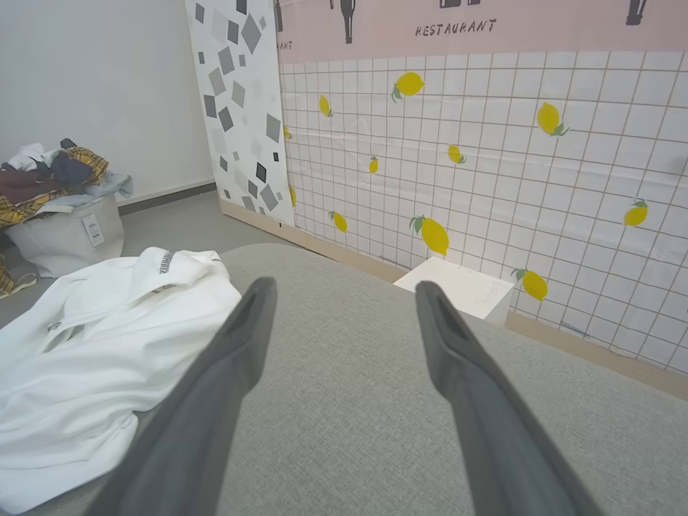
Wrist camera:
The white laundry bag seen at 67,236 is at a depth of 116 cm.
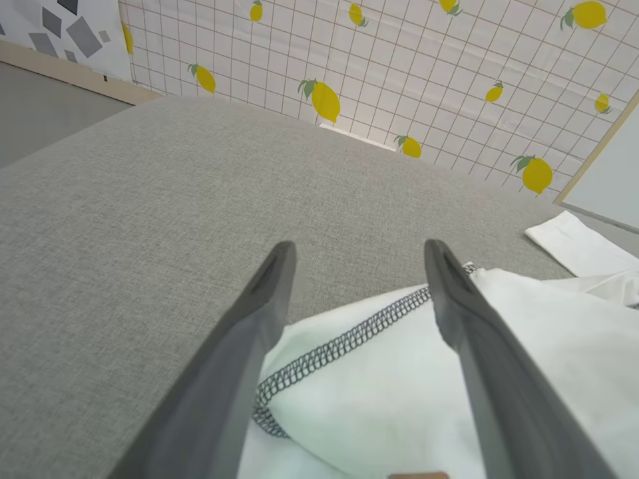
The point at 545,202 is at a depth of 35 cm.
